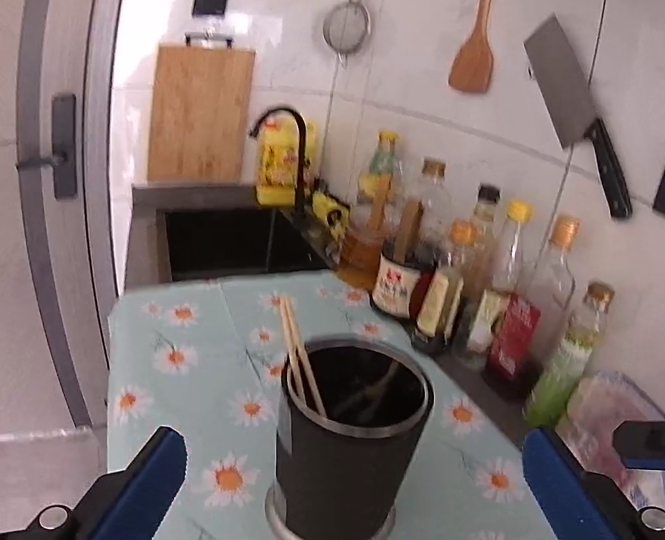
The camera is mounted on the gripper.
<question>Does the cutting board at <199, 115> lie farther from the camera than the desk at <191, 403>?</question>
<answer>yes</answer>
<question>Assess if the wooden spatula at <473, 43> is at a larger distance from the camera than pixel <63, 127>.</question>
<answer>no</answer>
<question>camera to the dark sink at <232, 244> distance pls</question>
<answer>1112 mm</answer>
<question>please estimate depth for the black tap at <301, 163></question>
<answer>1020 mm</answer>
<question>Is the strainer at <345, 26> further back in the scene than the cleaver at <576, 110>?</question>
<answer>yes</answer>
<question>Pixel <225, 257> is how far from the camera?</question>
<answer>1117 mm</answer>
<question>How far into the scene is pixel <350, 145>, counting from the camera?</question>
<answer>1035 mm</answer>
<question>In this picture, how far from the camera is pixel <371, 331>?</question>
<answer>630 mm</answer>
